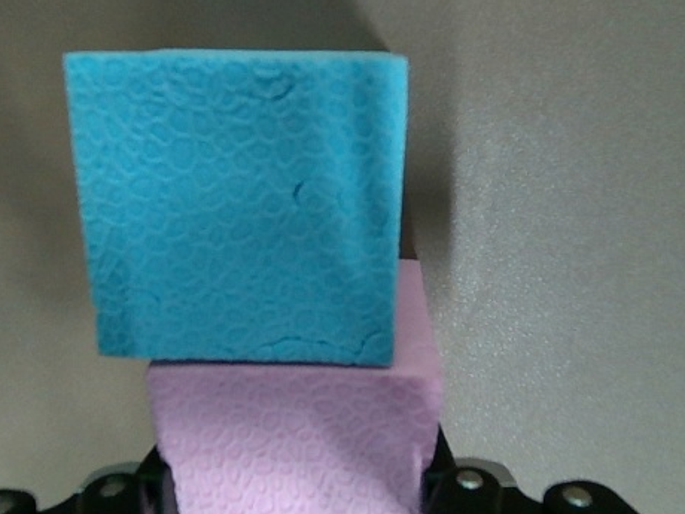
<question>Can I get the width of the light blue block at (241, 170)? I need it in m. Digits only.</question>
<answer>0.059</answer>
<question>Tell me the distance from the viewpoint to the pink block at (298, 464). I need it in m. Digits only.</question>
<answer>0.115</answer>
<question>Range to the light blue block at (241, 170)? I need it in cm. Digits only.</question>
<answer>10.4</answer>
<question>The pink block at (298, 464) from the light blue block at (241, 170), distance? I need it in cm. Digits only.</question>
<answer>6.0</answer>
